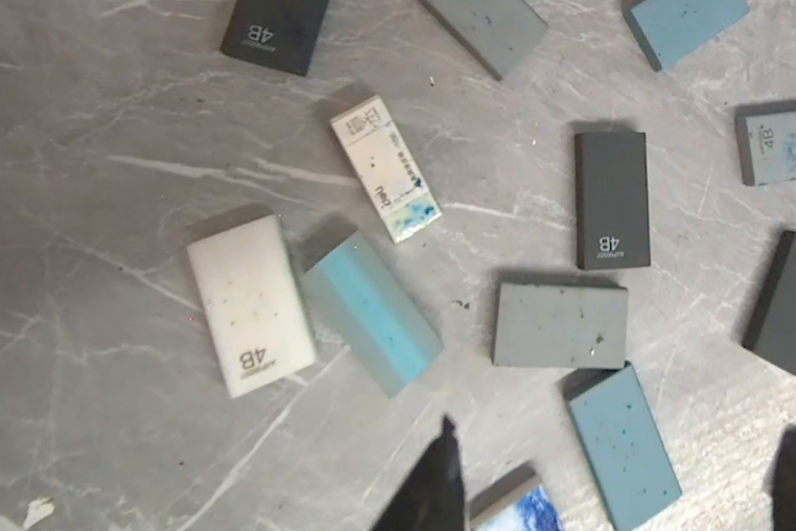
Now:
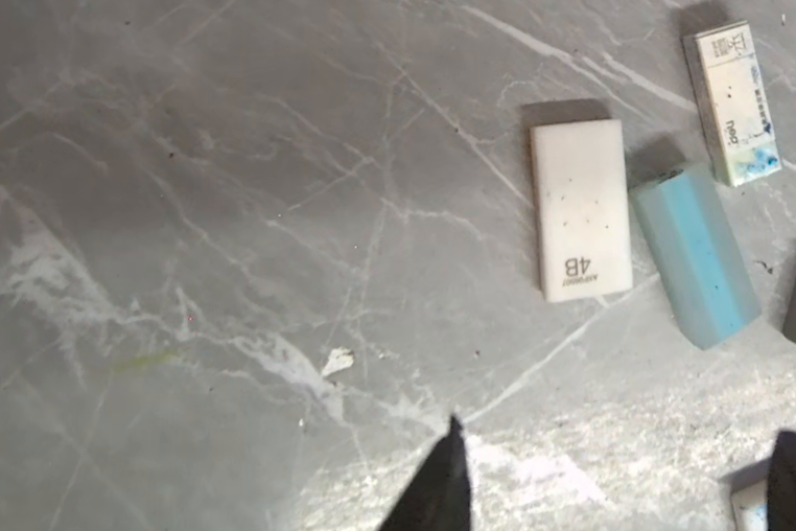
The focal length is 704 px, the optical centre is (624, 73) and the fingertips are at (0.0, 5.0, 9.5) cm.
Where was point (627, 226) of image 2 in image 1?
[299, 307]
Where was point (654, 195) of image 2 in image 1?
[314, 273]
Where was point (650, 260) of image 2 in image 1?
[336, 331]
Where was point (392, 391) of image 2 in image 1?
[99, 523]
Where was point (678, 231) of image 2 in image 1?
[343, 298]
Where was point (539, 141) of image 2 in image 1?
[194, 256]
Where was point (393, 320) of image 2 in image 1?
[88, 457]
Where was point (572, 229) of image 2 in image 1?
[240, 326]
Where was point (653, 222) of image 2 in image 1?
[320, 296]
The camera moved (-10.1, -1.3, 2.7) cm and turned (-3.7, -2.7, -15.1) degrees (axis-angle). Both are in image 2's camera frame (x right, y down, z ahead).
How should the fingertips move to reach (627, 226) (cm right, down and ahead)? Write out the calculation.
Match in image 1: (299, 307)
Lens distortion: small
Corrected for the turn = (299, 307) rotated by (3.7, 2.7, 15.1) degrees = (301, 169)
Disparity in x = 301 - 627 = -326 px
Pixels from centre = 301 - 624 = -323 px
Depth = (focal length * move right - pixels from centre * move ahead) / disparity = (704 * (-10.1) - (-323) * 2.7) / (-326) = (-7110.4 - (-872.1)) / (-326) = -6238.3 / (-326) = 19.1 cm
Right of the camera ≈ 0.1 cm
Down from the camera ≈ 3.9 cm
From the fingertips = (right, down, depth) - fingertips = (0.1, 3.9, 19.1) - (0.0, 5.0, 9.5) = (0.1, -1.1, 9.6) cm
Between the fingers? no
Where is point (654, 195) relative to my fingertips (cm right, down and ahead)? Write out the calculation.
Match in image 1: (314, 273)
Lens distortion: small
Corrected for the turn = (314, 273) rotated by (3.7, 2.7, 15.1) degrees = (322, 142)
Disparity in x = 322 - 654 = -332 px
Pixels from centre = 322 - 624 = -302 px
Depth = (focal length * move right - pixels from centre * move ahead) / disparity = (704 * (-10.1) - (-302) * 2.7) / (-332) = (-7110.4 - (-815.4)) / (-332) = -6295 / (-332) = 19.0 cm
Right of the camera ≈ 0.8 cm
Down from the camera ≈ 3.1 cm
From the fingertips = (right, down, depth) - fingertips = (0.8, 3.1, 19.0) - (0.0, 5.0, 9.5) = (0.8, -1.9, 9.5) cm
Between the fingers? no
